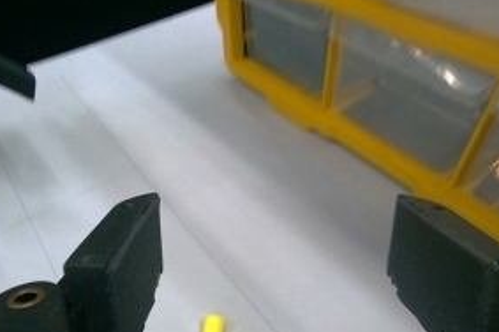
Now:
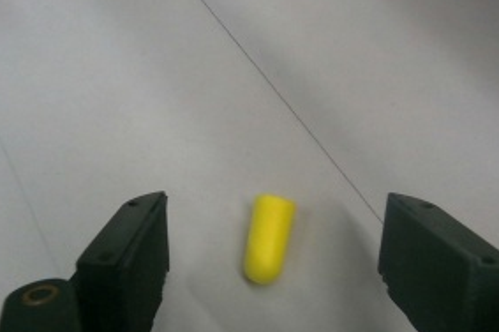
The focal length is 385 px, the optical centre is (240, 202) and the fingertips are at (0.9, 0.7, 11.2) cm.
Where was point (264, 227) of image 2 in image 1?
[210, 330]
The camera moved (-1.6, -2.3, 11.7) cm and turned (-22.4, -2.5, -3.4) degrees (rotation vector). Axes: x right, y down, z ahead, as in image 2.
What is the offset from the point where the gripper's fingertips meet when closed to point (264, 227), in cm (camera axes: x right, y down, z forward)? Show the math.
In image 1: (210, 330)
Lens distortion: small
Without the rotation = (210, 330) rotated by (22.4, 2.5, 3.4) degrees = (225, 174)
Disparity in y = 174 - 227 = -53 px
Pixels from centre = 174 - 202 = -28 px
Depth = (focal length * move down - pixels from centre * move ahead) / disparity = (385 * (-2.3) - (-28) * 11.7) / (-53) = (-885.5 - (-327.6)) / (-53) = -557.9 / (-53) = 10.5 cm
Right of the camera = (x - centre x) * depth / focal length = (264 - 240) * 10.5 / 385 = 0.7 cm
Down from the camera = (y - centre y) * depth / focal length = (227 - 202) * 10.5 / 385 = 0.7 cm
Offset = (right, down, depth) - fingertips = (0.7, 0.7, 10.5) - (0.9, 0.7, 11.2) = (-0.2, 0.0, -0.7) cm
Would the fingertips close on that exact spot? yes
